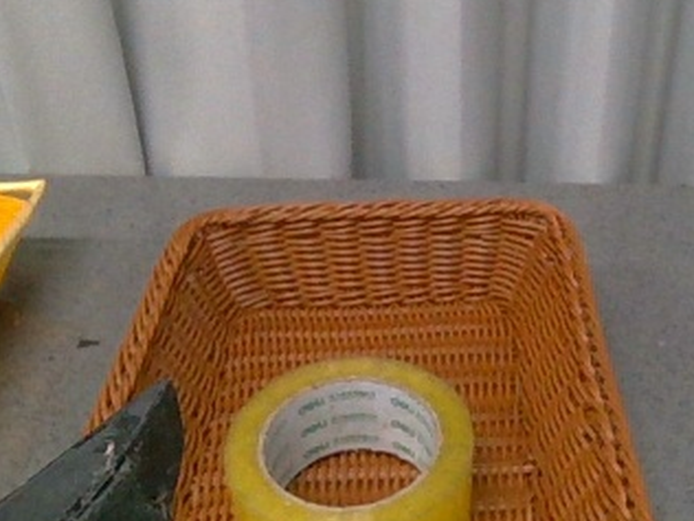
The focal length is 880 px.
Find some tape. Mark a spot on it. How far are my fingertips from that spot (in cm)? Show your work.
Where the fingertips would meet: pixel (522, 403), depth: about 10.0 cm
Tape: pixel (350, 515), depth: about 34.5 cm
Forward = object depth - fingertip depth = 34.5 - 10.0 = 24.5 cm
Right of the fingertips: about -4.9 cm
Down from the fingertips: about 9.9 cm
Total distance = sqrt(forward^2 + right^2 + down^2) = sqrt(24.5^2 + (-4.9)^2 + 9.9^2) = 26.9 cm
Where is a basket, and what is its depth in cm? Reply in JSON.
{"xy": [567, 394], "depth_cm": 43.0}
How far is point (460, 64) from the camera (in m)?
0.664
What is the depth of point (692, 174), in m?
0.719
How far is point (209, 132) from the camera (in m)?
0.698
